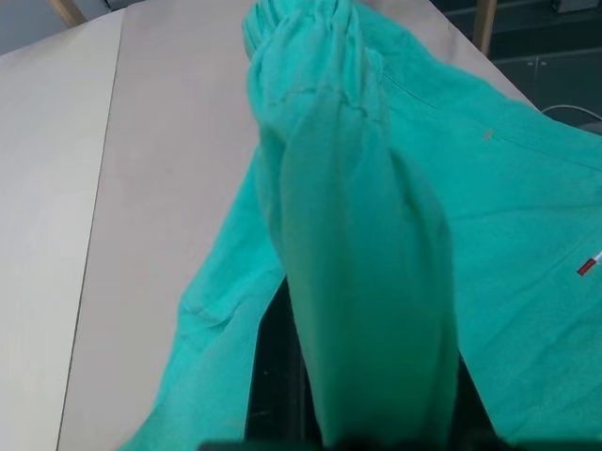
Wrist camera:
Which is the more distant of the spot at 190,120 and the spot at 530,269?
The spot at 190,120.
Which is the more distant of the spot at 542,231 and the spot at 382,409?
The spot at 542,231.
Which is the more distant of the spot at 182,278 and the spot at 30,190?
The spot at 30,190.
Checking: how far is the spot at 524,383 from my camera right now?
17.9 centimeters.
Distance, the spot at 382,409 to the spot at 190,120?
34.3 centimeters.
distance the spot at 30,190 and the spot at 524,383
42.8 centimeters.
How far would I have to move to get from the spot at 182,278 to the spot at 542,231 in a straight line?
23.4 centimeters.
